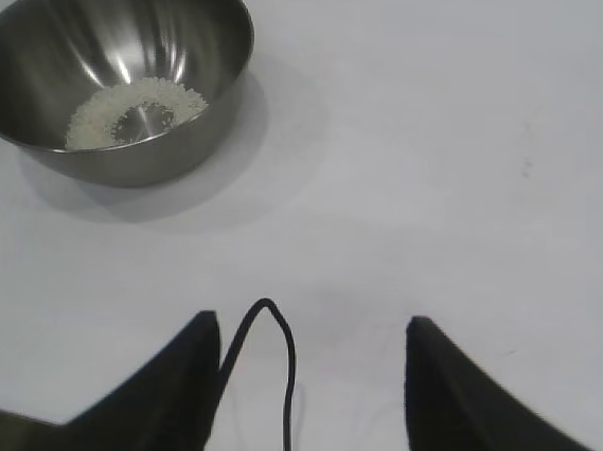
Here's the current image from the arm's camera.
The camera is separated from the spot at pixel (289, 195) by 38.5cm.
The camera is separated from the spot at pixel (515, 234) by 35.3cm.
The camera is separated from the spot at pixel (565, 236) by 34.9cm.
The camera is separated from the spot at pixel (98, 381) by 32.3cm.
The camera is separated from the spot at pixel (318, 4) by 50.5cm.
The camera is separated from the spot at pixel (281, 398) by 30.8cm.
